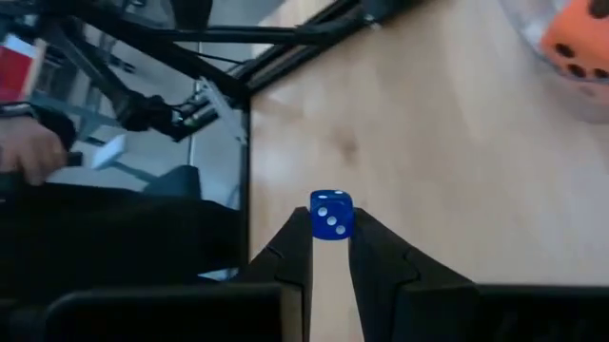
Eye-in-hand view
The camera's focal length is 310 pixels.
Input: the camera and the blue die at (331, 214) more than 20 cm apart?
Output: nope
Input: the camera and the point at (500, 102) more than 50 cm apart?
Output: nope
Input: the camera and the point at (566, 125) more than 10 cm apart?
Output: yep
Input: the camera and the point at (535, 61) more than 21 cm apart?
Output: yep
